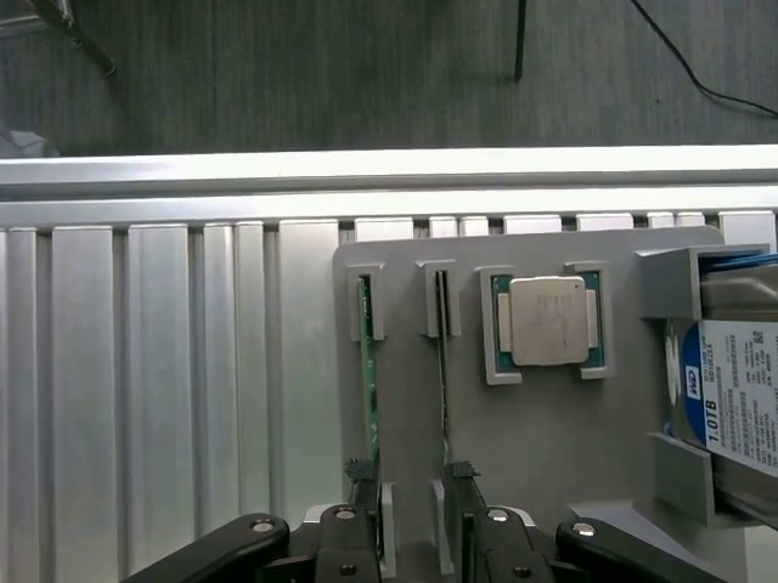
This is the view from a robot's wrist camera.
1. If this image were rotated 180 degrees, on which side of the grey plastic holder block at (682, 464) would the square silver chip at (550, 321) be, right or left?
right
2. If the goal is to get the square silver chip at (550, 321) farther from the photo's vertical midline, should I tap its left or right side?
left
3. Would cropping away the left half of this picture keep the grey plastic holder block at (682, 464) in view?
yes
